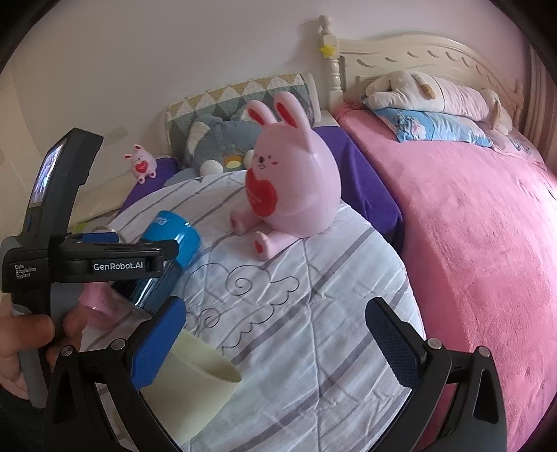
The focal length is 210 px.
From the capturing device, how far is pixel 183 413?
92mm

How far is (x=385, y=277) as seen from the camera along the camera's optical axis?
18.6 cm

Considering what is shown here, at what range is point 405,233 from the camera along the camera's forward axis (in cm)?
45.3

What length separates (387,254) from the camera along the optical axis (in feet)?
0.677

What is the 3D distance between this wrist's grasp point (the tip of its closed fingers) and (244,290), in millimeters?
83

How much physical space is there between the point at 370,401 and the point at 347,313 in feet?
0.265

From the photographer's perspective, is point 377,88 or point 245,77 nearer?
point 377,88

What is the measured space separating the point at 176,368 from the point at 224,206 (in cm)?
23.2

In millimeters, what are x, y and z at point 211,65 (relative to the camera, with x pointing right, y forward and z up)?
(-304, 750, 832)

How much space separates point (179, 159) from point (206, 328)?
92.3cm

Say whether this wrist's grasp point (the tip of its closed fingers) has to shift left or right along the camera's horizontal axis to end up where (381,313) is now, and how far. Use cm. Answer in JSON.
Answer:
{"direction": "right", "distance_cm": 4.9}

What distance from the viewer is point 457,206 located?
0.394m

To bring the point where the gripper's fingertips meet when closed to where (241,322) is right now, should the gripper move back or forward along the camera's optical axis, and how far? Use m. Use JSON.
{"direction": "forward", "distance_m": 0.055}

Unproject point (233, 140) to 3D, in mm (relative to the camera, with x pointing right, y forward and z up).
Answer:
(-150, 729, 362)

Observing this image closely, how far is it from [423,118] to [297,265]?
2.899 ft

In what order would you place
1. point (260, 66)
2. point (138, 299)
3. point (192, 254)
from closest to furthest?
point (138, 299)
point (192, 254)
point (260, 66)

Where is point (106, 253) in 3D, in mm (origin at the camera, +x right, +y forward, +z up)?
(-106, 105, -9)

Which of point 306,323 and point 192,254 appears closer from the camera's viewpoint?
point 306,323

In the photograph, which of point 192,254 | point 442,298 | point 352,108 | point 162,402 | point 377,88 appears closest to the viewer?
point 162,402

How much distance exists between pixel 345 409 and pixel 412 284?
410 mm

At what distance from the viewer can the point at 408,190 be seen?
46.7 cm

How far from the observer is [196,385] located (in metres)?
0.099

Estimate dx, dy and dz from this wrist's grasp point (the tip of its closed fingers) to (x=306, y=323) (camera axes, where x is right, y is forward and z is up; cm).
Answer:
(2.6, 4.3, -3.6)

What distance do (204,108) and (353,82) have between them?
0.715 metres

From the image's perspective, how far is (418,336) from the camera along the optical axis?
66 millimetres

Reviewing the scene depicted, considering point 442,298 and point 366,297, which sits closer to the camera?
point 366,297

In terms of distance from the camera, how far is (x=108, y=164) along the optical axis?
110.4 centimetres
